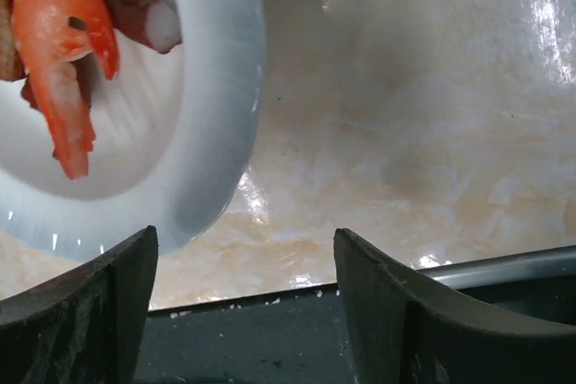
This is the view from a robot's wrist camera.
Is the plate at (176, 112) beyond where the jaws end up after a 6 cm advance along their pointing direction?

no

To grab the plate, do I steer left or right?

left

